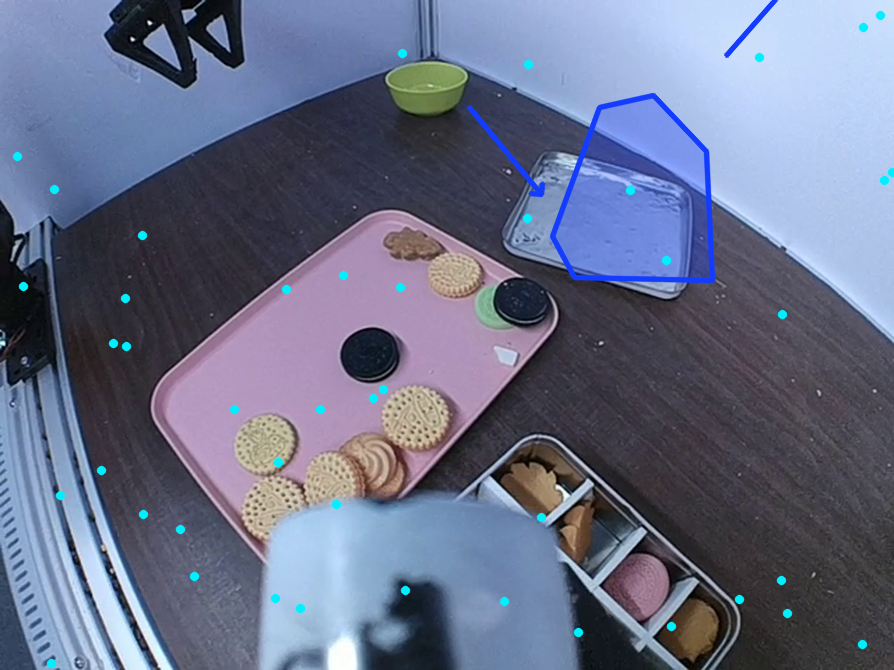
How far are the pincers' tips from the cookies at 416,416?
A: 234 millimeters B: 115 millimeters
A

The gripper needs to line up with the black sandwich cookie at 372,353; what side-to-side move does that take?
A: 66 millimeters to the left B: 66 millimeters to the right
A

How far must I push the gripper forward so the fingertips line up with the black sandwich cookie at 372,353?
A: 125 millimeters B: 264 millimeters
B

